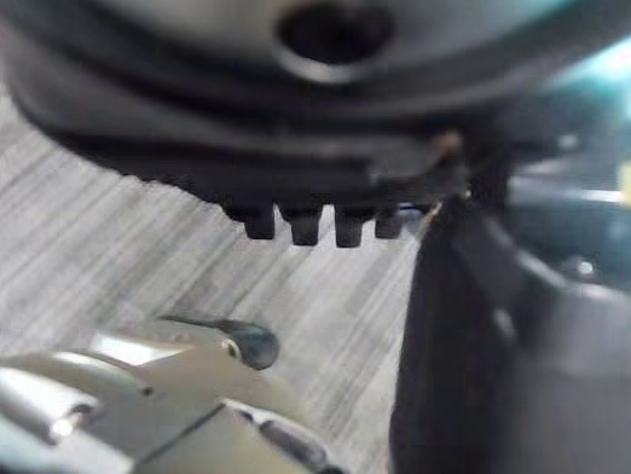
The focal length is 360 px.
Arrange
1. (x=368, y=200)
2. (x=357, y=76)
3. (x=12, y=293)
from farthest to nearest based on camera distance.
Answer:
1. (x=12, y=293)
2. (x=368, y=200)
3. (x=357, y=76)

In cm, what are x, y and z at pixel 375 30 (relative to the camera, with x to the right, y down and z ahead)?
(0.7, -2.5, 4.5)

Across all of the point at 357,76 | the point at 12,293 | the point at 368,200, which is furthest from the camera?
the point at 12,293

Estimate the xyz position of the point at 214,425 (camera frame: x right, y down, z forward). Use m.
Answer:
(-0.031, 0.058, 0.110)

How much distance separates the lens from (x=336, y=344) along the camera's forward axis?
21.70 inches

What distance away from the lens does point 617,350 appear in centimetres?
4.1

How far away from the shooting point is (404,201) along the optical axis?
6.9cm

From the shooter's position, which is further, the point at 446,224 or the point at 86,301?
the point at 86,301

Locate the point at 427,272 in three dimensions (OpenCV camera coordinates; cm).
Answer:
(1.7, 0.6, 5.5)

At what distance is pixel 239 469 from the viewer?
0.319 feet

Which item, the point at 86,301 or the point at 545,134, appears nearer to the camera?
the point at 545,134

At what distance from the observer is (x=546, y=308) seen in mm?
42

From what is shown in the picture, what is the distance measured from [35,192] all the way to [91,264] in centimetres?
13.2

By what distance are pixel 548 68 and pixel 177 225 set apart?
55.9 centimetres

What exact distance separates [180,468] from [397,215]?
0.327 feet

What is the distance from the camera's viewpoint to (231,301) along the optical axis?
0.539 m

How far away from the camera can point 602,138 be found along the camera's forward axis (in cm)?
4.7

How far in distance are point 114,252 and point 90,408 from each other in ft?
1.620

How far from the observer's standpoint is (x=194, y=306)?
0.527 m

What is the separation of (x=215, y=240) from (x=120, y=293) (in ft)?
0.490

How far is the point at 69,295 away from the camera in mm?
505

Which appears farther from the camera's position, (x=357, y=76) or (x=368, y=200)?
(x=368, y=200)
